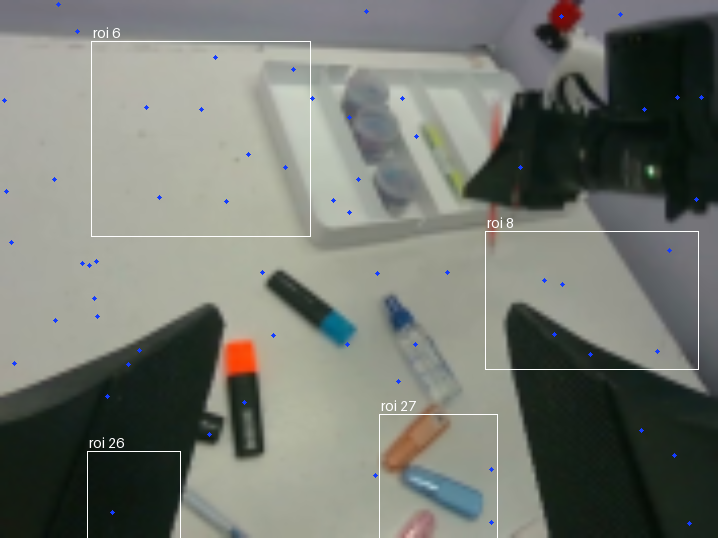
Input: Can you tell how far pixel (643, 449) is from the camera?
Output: Estimated at 7.9 cm.
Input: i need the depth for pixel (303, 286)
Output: Approximately 55.6 cm.
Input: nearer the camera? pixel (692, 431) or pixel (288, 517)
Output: Pixel (692, 431) is closest.
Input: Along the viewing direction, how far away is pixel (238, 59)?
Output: I'd estimate 70.6 cm.
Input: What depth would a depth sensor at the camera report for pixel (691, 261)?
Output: I'd estimate 72.0 cm.
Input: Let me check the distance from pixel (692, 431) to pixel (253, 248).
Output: Estimated: 52.6 cm.
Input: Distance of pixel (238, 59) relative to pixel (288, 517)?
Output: Around 57.6 cm.
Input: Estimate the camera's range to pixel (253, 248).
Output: 56.7 cm from the camera.
